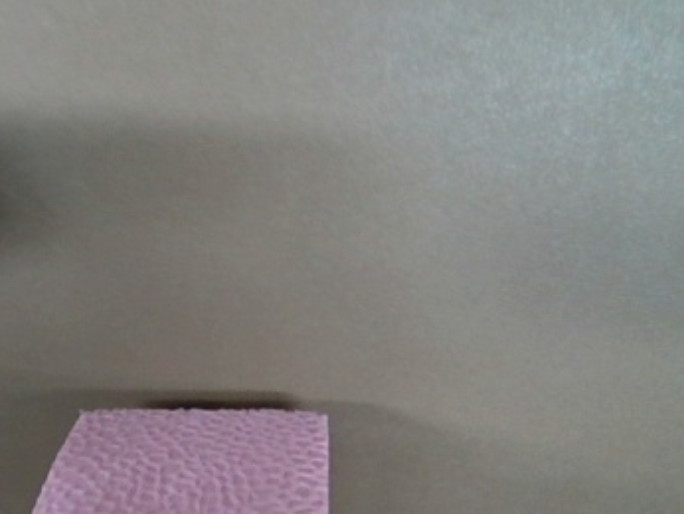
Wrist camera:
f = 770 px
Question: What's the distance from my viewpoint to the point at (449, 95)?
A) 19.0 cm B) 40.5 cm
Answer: A) 19.0 cm

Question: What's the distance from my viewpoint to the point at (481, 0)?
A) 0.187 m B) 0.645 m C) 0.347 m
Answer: A) 0.187 m

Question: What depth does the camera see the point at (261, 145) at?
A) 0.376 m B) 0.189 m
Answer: B) 0.189 m

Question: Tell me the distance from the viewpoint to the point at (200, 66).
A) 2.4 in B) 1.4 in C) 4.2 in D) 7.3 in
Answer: D) 7.3 in

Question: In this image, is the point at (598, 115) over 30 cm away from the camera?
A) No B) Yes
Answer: A) No

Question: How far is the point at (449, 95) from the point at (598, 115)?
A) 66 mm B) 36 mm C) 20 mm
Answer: B) 36 mm

